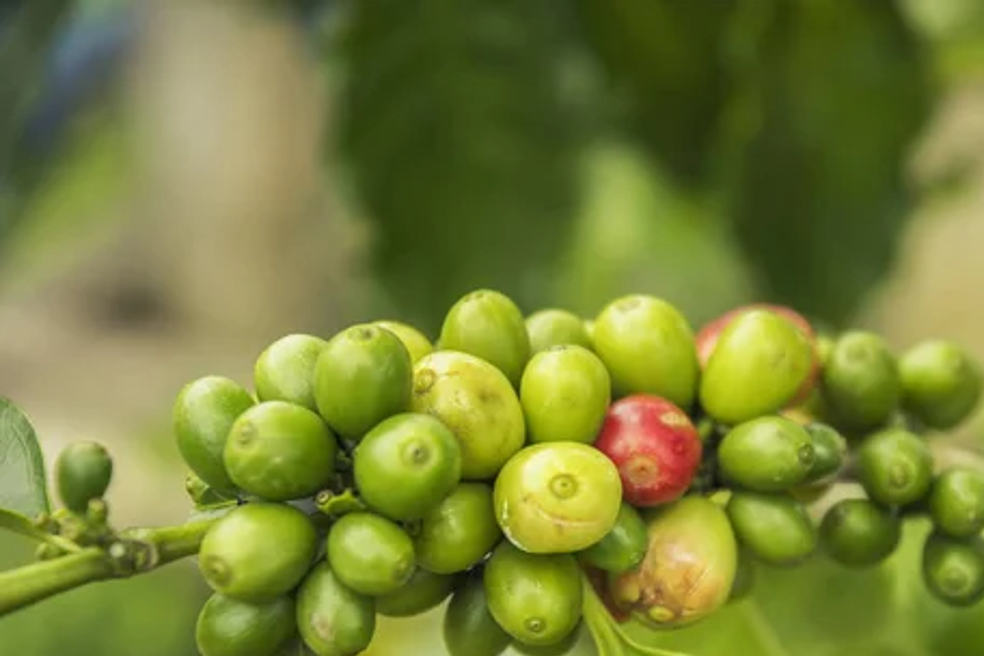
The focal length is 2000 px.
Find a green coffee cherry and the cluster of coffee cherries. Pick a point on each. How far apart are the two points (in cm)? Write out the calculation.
Green coffee cherry: at (557, 497), depth ~ 21.0 cm
Cluster of coffee cherries: at (562, 473), depth ~ 21.2 cm
Gap across the image ~ 0.2 cm
Depth gap = 21.2 - 21.0 = 0.2 cm
Straight-line distance = sqrt(gap across the image**2 + depth gap**2) = sqrt(0.2**2 + 0.2**2) = 0.3 cm
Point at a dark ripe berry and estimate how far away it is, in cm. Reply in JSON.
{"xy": [650, 449], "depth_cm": 22.5}
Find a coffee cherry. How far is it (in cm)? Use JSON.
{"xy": [471, 408], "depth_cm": 21.7}
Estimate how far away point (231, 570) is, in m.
0.21
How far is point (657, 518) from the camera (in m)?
0.23
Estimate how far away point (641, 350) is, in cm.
23.5
